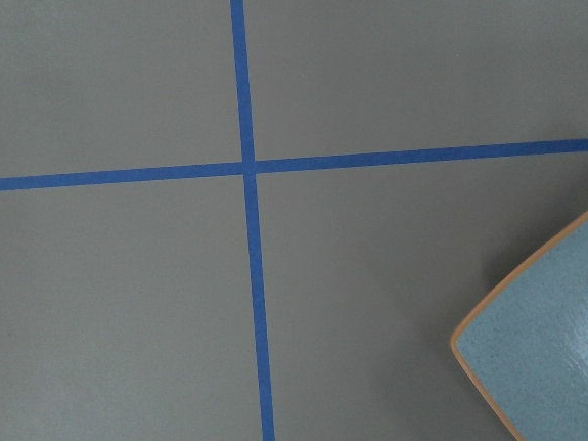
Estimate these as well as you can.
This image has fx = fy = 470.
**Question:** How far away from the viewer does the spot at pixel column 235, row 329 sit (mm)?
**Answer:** 388 millimeters

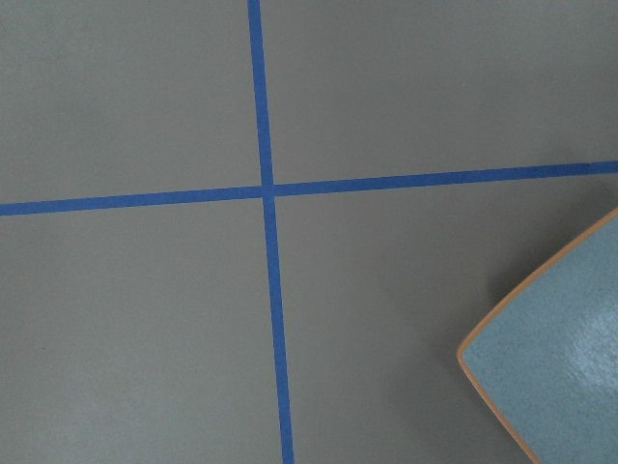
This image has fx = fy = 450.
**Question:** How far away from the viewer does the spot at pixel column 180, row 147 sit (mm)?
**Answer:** 378 millimeters

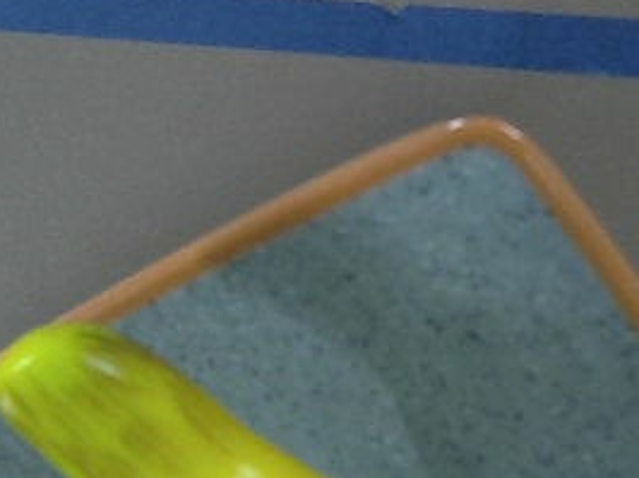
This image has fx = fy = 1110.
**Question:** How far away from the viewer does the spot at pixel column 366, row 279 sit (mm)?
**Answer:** 149 millimeters

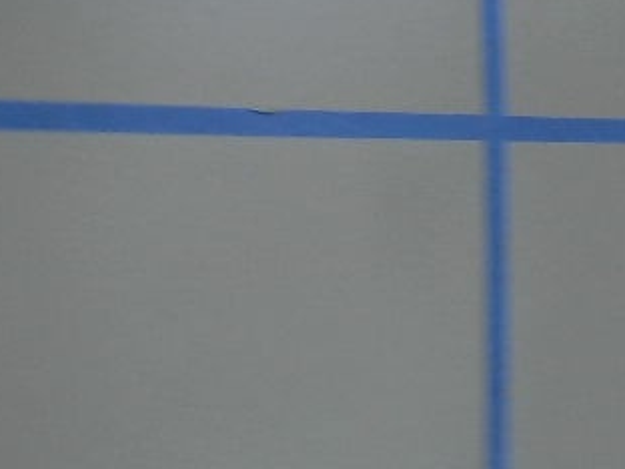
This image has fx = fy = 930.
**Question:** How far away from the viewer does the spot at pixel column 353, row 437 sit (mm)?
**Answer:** 340 millimeters

